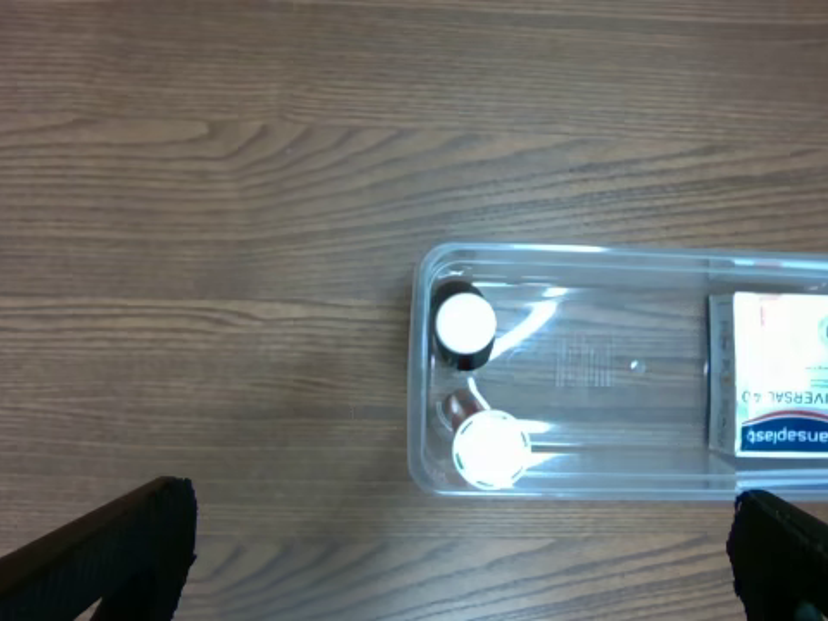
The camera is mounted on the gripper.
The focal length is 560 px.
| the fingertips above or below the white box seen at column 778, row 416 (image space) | below |
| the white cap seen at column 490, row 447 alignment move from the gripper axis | 1.3 centimetres right / 8.7 centimetres down |
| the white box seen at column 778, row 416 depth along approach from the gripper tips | 21.9 centimetres |
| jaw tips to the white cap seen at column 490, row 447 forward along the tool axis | 12.1 centimetres |
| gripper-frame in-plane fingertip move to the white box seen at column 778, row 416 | 20.2 centimetres right / 14.4 centimetres down |
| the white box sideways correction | 20.2 centimetres right |
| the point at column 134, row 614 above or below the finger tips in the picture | below |
